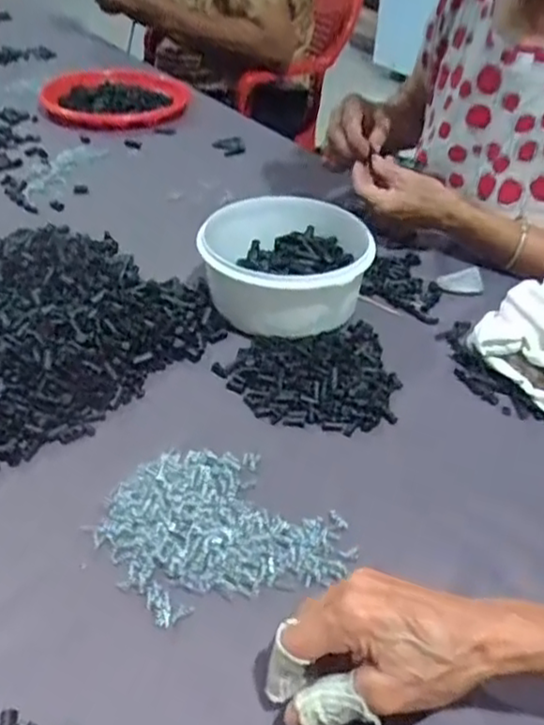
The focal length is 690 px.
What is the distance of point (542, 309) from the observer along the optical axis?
1.965 feet

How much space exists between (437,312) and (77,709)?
0.47m

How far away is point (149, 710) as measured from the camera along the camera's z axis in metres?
0.38

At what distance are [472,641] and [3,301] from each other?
0.53 m

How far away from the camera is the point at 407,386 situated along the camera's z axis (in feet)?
1.94

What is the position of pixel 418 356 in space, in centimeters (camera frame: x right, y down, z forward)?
(13.3, -0.5, 62.3)

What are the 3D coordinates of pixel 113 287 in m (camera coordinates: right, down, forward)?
(-0.145, -0.068, 0.627)

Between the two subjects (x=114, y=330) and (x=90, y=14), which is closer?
(x=114, y=330)

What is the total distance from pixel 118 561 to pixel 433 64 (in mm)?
718

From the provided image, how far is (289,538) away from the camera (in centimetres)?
46.4

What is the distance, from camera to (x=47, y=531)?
472mm

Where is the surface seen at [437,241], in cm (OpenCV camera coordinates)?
(18.6, -13.6, 77.2)

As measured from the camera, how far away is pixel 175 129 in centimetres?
102.2

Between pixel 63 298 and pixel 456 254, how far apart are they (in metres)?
0.43

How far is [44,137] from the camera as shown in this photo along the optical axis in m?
1.01

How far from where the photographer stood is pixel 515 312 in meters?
0.61

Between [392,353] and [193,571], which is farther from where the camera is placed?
[392,353]

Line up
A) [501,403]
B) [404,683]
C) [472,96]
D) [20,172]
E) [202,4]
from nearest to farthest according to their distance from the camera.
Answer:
[404,683] → [501,403] → [472,96] → [20,172] → [202,4]

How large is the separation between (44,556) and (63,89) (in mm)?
887

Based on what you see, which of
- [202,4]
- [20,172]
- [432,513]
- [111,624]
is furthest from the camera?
[202,4]

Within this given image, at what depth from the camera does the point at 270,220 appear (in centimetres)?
71.1

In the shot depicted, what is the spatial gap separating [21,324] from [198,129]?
1.726 feet

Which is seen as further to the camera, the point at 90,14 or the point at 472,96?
the point at 90,14
